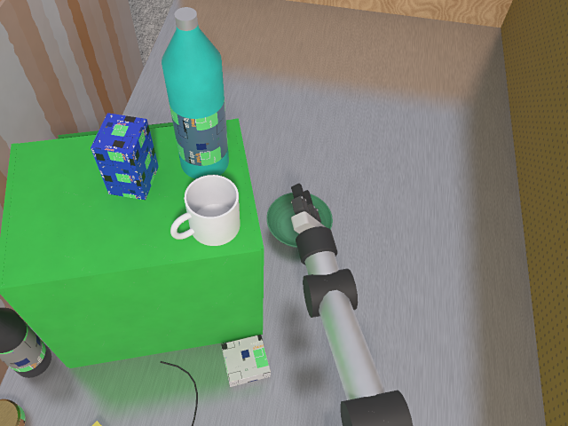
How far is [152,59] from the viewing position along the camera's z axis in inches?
66.79

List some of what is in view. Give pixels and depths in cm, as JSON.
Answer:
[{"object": "mug", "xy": [209, 204], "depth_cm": 92.8}, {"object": "box", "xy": [246, 360], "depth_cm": 113.4}, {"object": "bottle", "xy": [196, 98], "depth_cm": 79.9}]

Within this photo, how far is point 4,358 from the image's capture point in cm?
102.8

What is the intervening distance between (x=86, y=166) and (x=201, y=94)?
30.5 centimetres

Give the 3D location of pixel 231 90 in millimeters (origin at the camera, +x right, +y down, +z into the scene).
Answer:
(-160, -373, 1634)

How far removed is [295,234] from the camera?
1.35m

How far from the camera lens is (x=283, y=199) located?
137.7 cm

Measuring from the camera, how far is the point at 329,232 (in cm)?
101.2

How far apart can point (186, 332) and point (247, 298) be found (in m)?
0.17

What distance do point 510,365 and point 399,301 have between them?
0.893ft

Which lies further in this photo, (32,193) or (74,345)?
(74,345)

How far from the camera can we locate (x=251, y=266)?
925mm

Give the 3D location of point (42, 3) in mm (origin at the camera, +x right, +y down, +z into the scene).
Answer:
(-653, -566, 1454)

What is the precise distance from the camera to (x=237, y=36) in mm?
1775

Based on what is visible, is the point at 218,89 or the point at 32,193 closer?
the point at 218,89

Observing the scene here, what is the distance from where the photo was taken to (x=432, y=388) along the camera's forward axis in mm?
1150

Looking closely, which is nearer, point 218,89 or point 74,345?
point 218,89

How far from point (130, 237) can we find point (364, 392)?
1.456 feet
